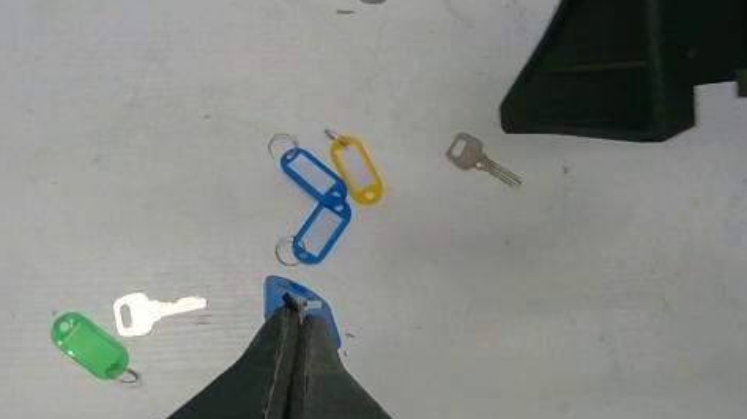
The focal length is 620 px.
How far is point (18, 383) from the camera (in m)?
0.347
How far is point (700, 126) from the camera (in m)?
0.433
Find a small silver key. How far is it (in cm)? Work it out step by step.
Location: (467, 153)
Endpoints: (452, 142), (519, 187)
Span in the image = sqrt((519 - 452)**2 + (187 - 142)**2) = 81 px
Actual span ~ 5.3 cm
Depth = focal length * actual span / span in the image = 620 * 5.3 / 81 = 40.6 cm
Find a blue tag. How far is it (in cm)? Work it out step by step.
Location: (301, 167)
Endpoints: (286, 153), (343, 200)
Span in the image = sqrt((343 - 286)**2 + (200 - 153)**2) = 74 px
Actual span ~ 4.7 cm
Depth = focal length * actual span / span in the image = 620 * 4.7 / 74 = 39.4 cm
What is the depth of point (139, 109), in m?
0.394
